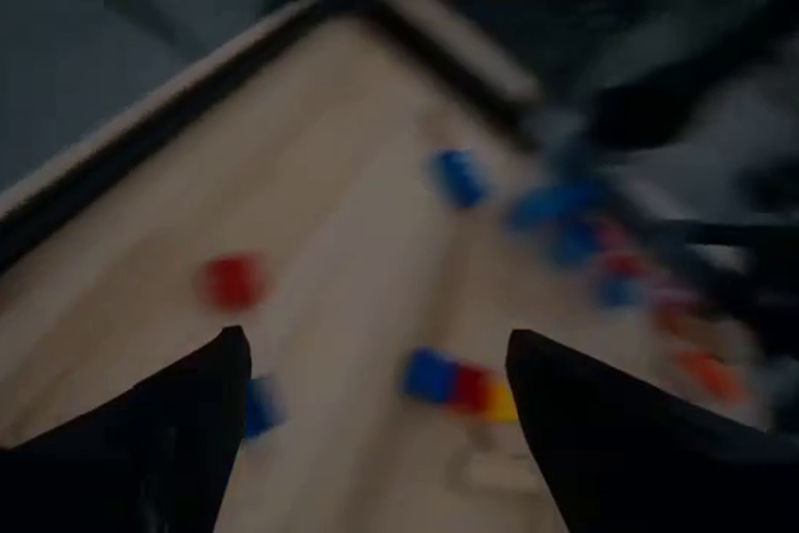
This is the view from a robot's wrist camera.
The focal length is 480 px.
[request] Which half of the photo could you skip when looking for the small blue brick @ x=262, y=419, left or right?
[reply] Right.
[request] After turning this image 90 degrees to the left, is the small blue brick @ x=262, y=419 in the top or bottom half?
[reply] Bottom.
